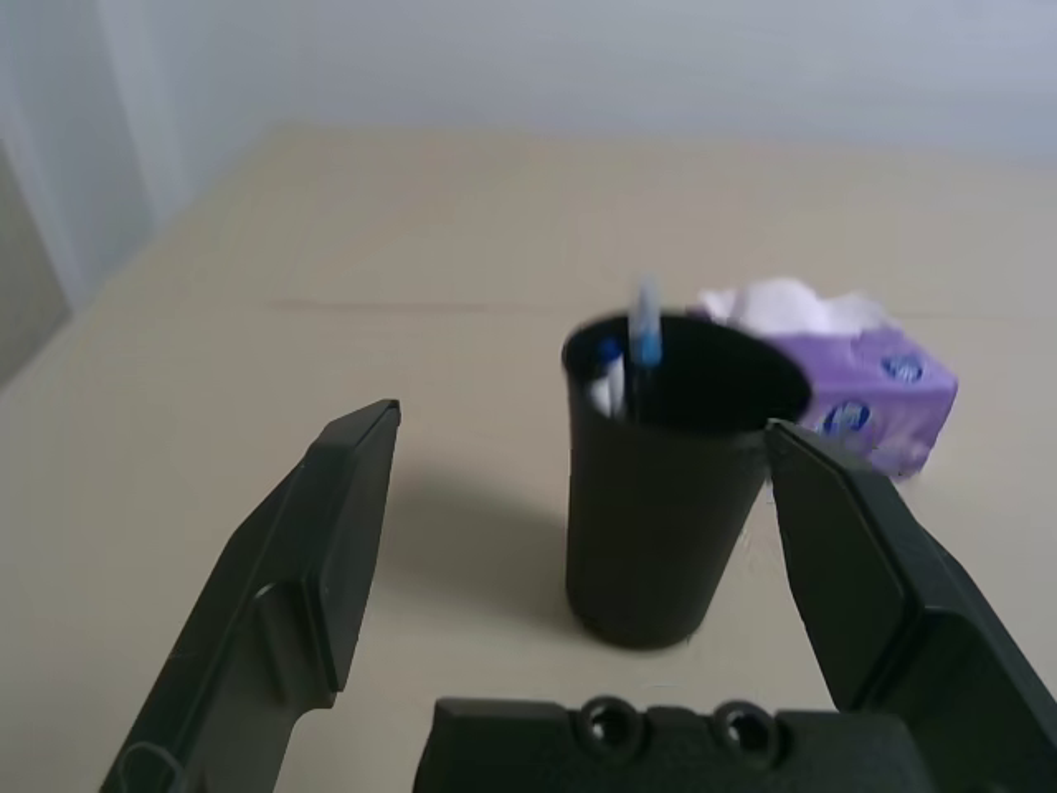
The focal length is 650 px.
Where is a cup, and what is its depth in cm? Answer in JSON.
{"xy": [663, 481], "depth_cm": 19.5}
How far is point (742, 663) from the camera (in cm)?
26.1
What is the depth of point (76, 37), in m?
0.871
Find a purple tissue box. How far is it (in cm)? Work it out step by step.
Position in the image: (859, 397)
Endpoints: (751, 284), (931, 450)
Apparent size = sqrt((931 - 751)^2 + (450 - 284)^2) = 245 px
True size ≈ 13.0 cm
Distance = focal length * true size / apparent size = 650 * 13.0 / 245 = 34.5 cm
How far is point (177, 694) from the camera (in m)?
0.066
